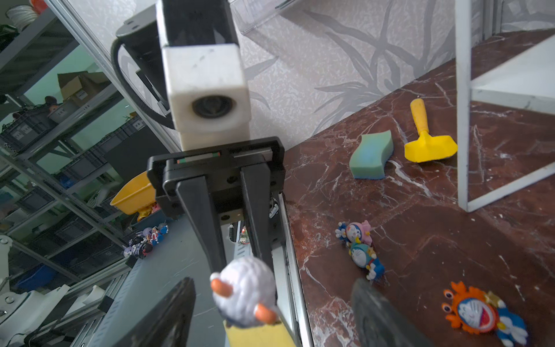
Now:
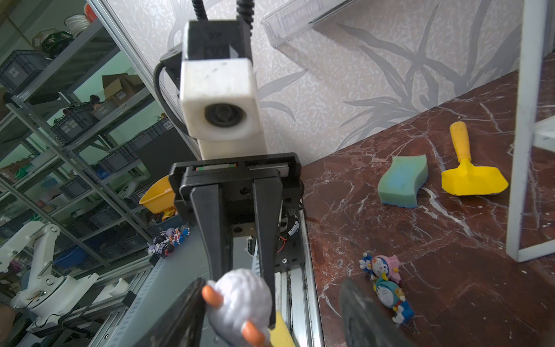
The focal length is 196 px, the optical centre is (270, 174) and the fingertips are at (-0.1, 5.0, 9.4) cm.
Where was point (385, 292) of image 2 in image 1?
[358, 254]
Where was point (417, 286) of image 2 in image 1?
[386, 245]
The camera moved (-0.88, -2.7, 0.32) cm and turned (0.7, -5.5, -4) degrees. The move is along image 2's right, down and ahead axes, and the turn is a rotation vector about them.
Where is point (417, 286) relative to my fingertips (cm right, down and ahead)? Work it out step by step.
Match in image 1: (386, 245)
Lens distortion: small, but non-square pixels can throw off triangulation
Estimated depth ≈ 25.6 cm
Right of the camera ≈ 19.3 cm
Down from the camera ≈ 13.7 cm
From the fingertips = (right, down, depth) - fingertips = (19.3, 13.7, 25.6) - (-0.1, 5.0, 9.4) = (19.4, 8.7, 16.2) cm
Between the fingers? no
